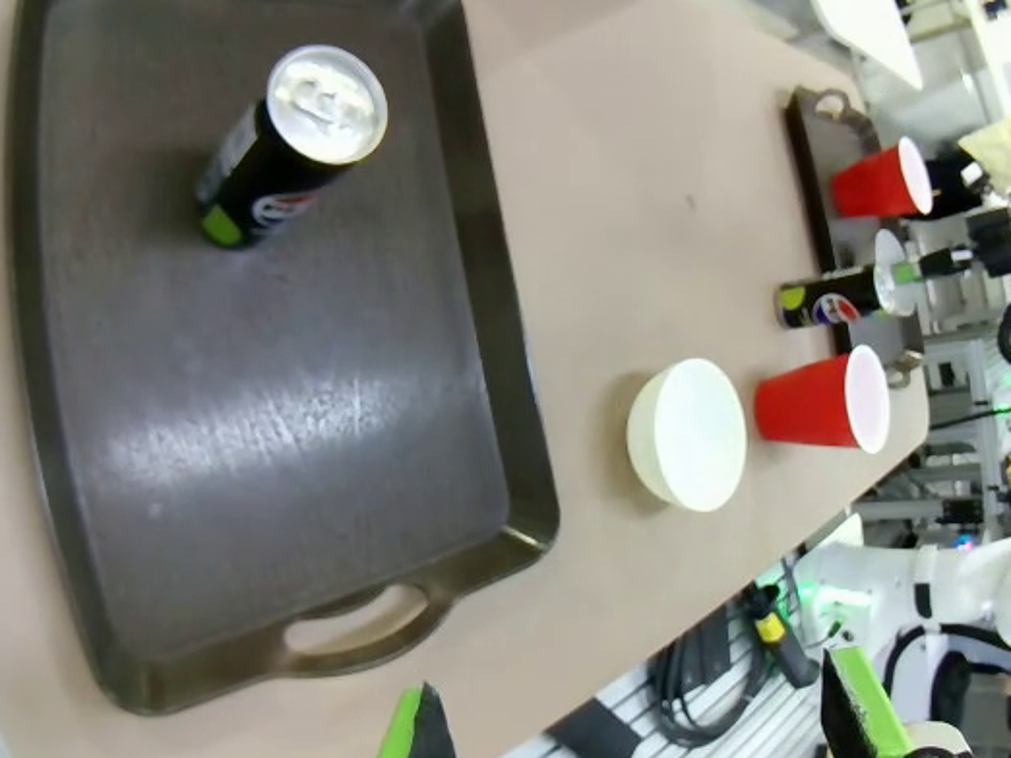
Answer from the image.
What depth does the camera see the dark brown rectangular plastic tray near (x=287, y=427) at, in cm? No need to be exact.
approximately 36 cm

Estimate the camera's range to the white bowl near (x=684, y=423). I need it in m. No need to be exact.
approximately 0.54 m

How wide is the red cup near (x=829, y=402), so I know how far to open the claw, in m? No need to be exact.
approximately 0.08 m

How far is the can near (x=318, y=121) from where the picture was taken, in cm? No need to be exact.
approximately 24 cm

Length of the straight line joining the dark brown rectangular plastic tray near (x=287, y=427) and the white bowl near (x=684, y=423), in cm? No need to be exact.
approximately 30 cm

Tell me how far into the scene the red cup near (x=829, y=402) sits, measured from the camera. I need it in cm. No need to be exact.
approximately 62 cm

